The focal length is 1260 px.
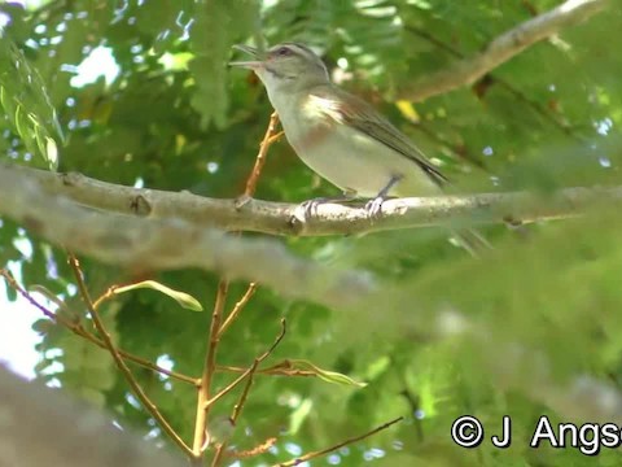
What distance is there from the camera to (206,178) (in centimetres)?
650

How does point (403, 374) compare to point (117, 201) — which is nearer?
point (117, 201)

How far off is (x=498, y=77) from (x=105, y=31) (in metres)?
2.26

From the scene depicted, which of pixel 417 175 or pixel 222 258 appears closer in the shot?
pixel 222 258

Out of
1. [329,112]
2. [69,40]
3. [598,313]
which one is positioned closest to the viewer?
[598,313]

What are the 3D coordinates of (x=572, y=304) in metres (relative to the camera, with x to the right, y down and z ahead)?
(0.34, 0.09, 1.62)

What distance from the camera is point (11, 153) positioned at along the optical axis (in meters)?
5.92

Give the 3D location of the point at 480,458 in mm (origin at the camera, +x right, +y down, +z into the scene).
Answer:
(582, 774, 4325)

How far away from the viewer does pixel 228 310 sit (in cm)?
604

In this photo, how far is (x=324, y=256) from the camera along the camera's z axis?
7.04 ft

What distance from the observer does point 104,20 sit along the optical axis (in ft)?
18.8

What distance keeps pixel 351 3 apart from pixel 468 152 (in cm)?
143

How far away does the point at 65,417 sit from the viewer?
1.40 metres

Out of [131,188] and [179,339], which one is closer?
[131,188]

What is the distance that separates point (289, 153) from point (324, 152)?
0.48 m

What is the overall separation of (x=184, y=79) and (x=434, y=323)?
5278mm

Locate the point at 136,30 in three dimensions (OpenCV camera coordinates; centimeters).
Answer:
(-80, -93, 578)

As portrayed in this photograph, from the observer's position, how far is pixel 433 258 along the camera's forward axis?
1981 millimetres

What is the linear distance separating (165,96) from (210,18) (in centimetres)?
221

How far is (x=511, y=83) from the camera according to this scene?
690 centimetres

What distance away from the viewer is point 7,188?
2.09 meters

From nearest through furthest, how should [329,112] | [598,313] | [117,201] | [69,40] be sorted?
1. [598,313]
2. [117,201]
3. [69,40]
4. [329,112]

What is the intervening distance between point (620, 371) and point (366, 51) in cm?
180
